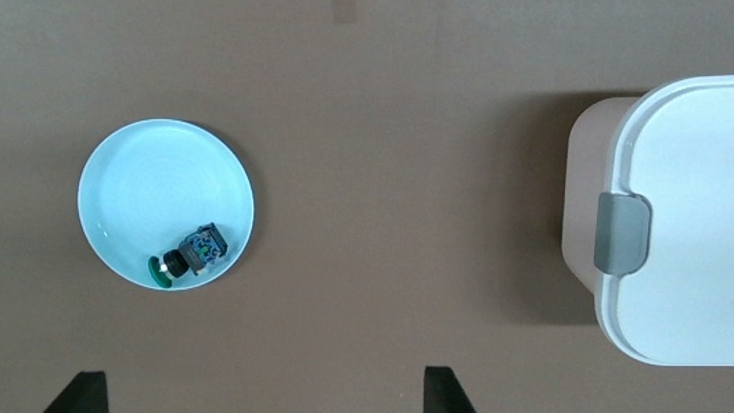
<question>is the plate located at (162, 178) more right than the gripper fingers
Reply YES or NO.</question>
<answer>NO</answer>
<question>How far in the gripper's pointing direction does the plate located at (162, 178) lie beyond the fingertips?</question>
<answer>Close to 15.9 inches.</answer>
